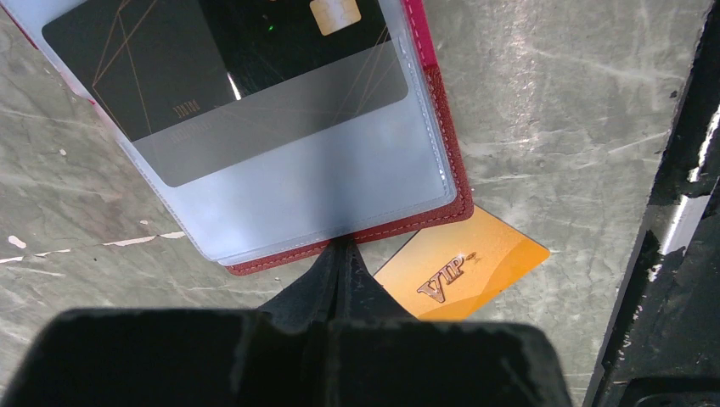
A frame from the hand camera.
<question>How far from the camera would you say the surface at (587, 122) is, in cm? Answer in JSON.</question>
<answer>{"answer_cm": 11.8}</answer>
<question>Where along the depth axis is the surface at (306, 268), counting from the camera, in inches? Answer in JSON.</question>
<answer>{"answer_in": 6.4}</answer>
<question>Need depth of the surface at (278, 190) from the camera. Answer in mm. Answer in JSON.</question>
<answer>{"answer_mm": 120}</answer>
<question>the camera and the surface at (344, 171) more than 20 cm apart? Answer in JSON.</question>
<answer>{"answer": false}</answer>
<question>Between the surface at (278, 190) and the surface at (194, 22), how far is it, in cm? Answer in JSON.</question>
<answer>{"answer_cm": 5.2}</answer>
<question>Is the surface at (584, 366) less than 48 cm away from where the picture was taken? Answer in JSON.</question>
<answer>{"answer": true}</answer>
